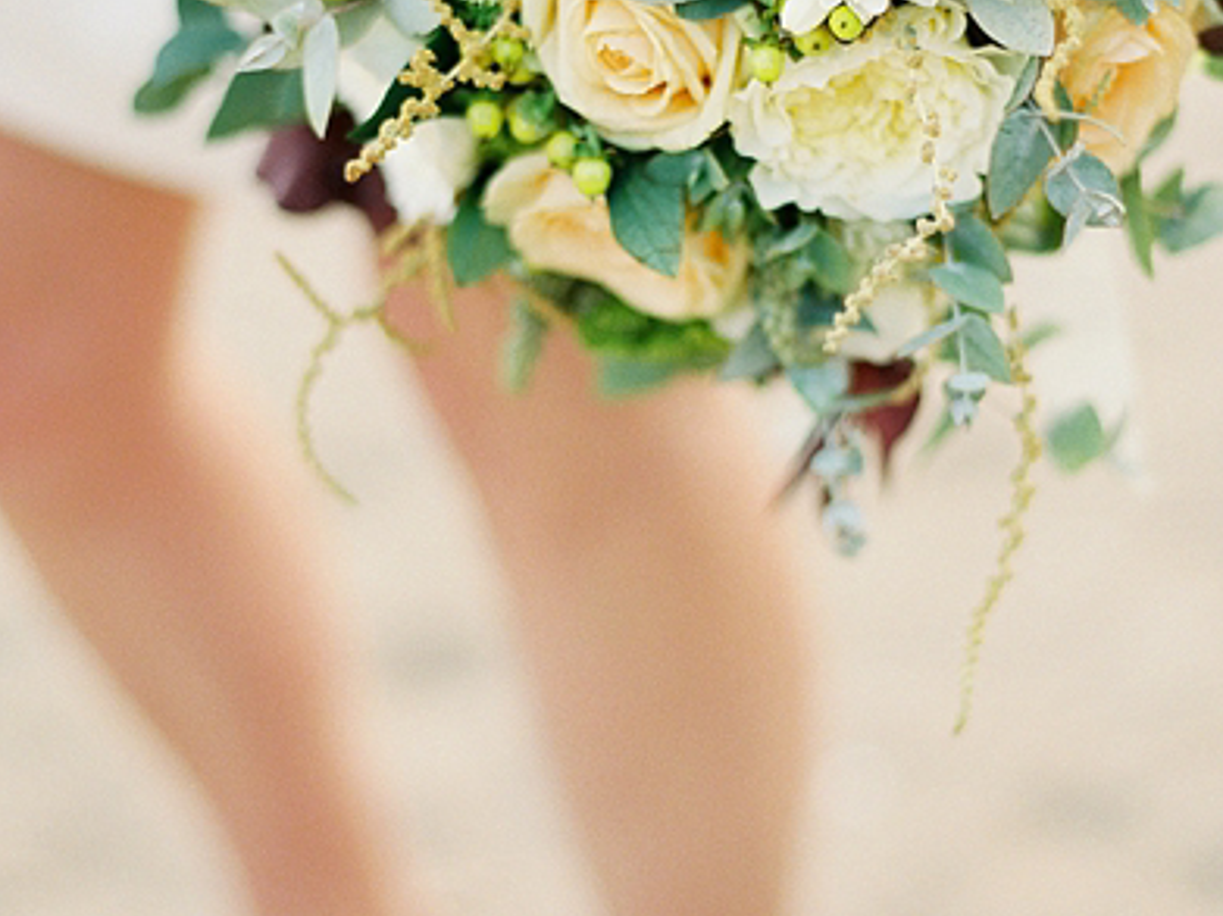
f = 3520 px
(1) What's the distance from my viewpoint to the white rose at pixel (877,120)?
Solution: It's about 84.6 cm away.
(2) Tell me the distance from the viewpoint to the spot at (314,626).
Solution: It's 122.8 cm away.
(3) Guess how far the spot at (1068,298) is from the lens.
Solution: Depth: 100.4 cm.
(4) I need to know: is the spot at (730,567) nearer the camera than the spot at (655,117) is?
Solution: No.
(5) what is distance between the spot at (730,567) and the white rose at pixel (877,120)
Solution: That's roughly 27.1 cm.
